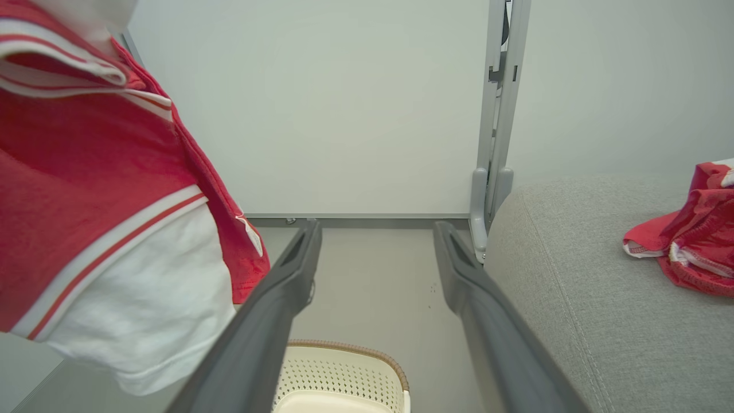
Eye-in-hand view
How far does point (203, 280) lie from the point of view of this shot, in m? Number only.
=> 0.204
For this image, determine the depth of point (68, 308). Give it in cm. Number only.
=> 14.9
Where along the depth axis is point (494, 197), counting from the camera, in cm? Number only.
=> 82.9
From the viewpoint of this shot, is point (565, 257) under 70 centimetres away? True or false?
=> True.
